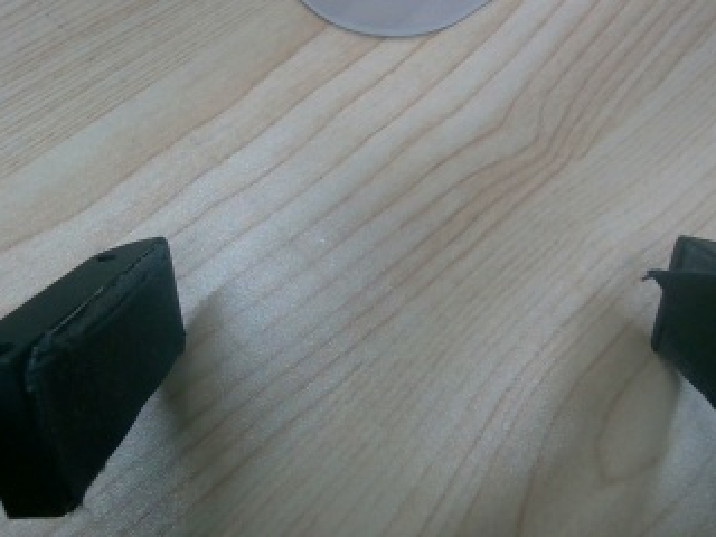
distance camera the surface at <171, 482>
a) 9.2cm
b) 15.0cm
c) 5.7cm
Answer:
a) 9.2cm
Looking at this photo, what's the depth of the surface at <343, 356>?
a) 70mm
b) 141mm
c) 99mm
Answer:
c) 99mm
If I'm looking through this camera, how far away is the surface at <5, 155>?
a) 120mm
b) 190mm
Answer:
a) 120mm
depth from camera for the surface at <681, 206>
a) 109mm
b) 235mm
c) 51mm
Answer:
a) 109mm
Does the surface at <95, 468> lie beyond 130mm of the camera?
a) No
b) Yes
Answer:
a) No
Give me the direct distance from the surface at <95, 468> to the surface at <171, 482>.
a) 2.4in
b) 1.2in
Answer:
b) 1.2in
